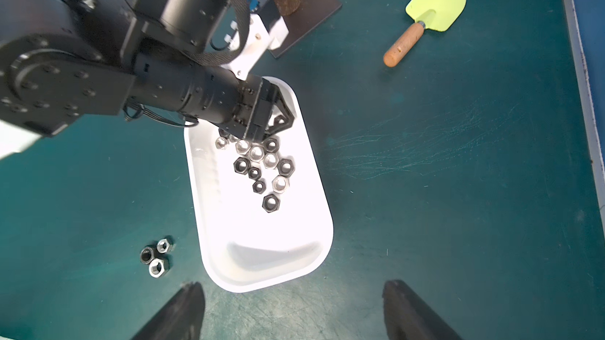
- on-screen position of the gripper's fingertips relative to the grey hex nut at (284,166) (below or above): below
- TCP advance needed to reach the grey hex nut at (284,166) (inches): 11
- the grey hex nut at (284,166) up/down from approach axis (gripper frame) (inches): 3 down
